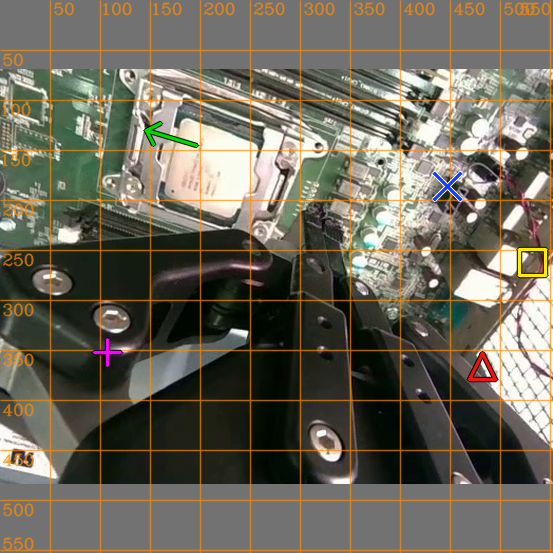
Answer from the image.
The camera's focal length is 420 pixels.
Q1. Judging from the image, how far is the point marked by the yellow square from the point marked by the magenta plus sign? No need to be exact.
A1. Just about 20cm.

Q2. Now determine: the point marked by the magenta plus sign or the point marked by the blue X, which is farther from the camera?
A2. The point marked by the blue X, it's more distant.

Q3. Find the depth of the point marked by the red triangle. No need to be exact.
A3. Approximately 21cm.

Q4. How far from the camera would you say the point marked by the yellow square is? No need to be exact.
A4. Maybe 20cm.

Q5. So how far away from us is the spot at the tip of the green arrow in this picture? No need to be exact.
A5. About 20cm from the camera.

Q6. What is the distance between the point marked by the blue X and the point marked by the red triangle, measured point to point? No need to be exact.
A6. Just about 9cm.

